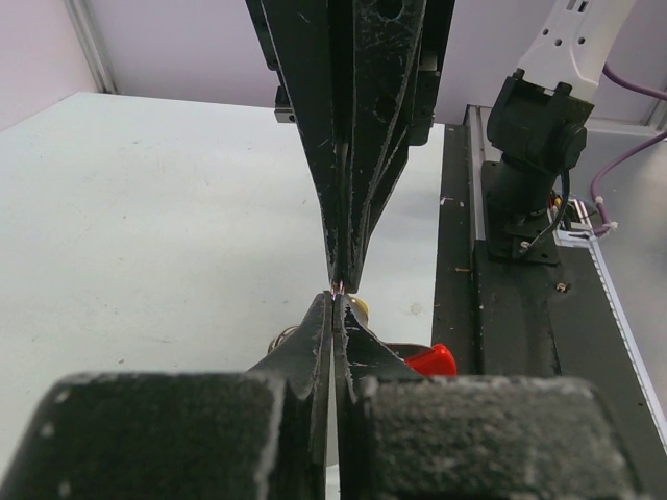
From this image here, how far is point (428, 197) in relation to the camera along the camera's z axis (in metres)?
0.513

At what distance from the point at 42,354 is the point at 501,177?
1.569 feet

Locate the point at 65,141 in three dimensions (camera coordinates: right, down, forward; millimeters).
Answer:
(-415, -171, 614)

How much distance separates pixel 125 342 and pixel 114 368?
25 mm

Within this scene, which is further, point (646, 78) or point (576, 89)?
point (646, 78)

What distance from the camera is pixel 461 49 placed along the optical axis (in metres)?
0.672

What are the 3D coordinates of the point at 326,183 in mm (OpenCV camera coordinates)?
(-3, -24, 139)

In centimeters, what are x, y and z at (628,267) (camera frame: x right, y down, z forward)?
(30.3, 1.4, 41.8)

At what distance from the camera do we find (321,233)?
1.485 feet

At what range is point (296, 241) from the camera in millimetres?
442

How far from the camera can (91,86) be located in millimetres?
797

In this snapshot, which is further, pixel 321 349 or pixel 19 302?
pixel 19 302

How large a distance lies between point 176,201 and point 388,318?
30.1cm

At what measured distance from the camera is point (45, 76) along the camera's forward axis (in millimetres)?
696

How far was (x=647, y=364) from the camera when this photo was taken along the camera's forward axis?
330 mm

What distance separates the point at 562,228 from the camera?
465mm

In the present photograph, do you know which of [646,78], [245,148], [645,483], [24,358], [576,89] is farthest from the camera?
[646,78]

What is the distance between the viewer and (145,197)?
19.78 inches

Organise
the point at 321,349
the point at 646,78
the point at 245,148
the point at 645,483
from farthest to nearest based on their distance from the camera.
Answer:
the point at 646,78, the point at 245,148, the point at 645,483, the point at 321,349

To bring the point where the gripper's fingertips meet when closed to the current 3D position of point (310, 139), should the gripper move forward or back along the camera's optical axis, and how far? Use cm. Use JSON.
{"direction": "back", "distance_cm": 1.8}

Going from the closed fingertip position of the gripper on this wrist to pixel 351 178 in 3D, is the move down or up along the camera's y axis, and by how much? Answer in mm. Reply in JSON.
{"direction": "up", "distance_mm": 44}

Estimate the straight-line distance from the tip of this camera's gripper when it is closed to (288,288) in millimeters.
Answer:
245

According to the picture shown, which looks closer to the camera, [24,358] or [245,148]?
[24,358]

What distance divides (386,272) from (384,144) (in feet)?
0.926

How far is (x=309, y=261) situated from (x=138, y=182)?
27.4cm

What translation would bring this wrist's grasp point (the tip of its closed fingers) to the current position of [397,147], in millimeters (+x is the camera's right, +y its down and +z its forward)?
(26, -59, 9)

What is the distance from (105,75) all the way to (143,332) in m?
0.698
